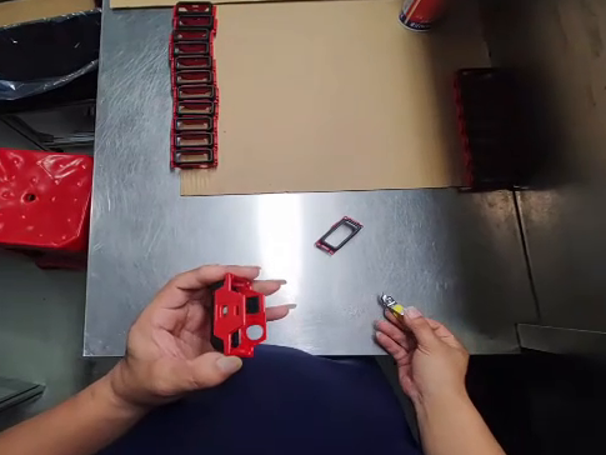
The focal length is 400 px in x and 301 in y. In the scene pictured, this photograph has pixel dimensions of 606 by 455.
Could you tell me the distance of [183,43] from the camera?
56.4 cm

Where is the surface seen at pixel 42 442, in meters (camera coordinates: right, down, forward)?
(-0.176, 0.197, 0.235)

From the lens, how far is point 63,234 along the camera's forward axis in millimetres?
836

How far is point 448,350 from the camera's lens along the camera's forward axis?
45.6 centimetres

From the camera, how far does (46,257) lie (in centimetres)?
130.5

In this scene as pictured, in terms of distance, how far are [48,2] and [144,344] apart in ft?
3.405

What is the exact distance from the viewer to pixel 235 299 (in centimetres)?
23.4

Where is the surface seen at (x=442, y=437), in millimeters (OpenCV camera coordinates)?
(129, 265, 401)

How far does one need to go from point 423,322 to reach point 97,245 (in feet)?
1.404

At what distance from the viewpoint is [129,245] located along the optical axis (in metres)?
0.503

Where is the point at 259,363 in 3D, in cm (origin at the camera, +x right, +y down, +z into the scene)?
(-4.1, 17.0, 36.5)

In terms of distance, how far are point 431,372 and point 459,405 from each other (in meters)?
0.044

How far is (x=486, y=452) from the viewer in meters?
0.390

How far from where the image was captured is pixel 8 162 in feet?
2.722

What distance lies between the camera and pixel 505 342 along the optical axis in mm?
549
